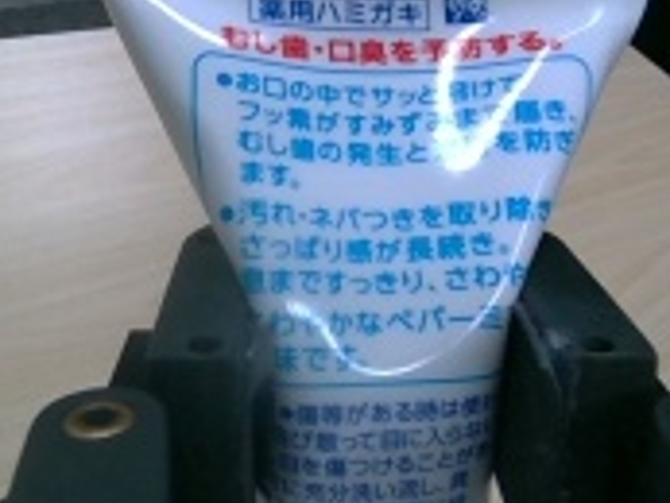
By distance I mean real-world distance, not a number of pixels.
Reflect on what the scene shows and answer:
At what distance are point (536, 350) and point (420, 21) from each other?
0.110 feet

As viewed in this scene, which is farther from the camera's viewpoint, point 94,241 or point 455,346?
point 94,241

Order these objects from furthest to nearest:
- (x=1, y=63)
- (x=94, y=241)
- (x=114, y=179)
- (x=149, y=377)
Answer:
(x=1, y=63), (x=114, y=179), (x=94, y=241), (x=149, y=377)

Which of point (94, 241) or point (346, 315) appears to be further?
point (94, 241)

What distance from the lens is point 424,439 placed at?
0.085m

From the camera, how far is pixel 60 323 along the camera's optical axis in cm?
29.6

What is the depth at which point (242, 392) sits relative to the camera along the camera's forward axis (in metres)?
0.075

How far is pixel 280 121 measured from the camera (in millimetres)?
82

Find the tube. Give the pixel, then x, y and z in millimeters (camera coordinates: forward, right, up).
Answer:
(377, 94), at (82, 4, 15)

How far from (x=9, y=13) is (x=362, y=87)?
159.7cm

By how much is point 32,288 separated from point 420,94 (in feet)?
0.830

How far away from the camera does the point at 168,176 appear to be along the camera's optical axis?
14.30 inches

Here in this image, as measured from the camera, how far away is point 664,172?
46.5 cm

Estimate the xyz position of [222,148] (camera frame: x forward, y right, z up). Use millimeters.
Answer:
(84, -11, 10)

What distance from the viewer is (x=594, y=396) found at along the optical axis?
0.252 ft

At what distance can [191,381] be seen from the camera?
74 mm

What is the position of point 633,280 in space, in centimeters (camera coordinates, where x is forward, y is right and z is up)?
(39.4, 13.6, -1.3)

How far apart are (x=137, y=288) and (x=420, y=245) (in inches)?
9.77
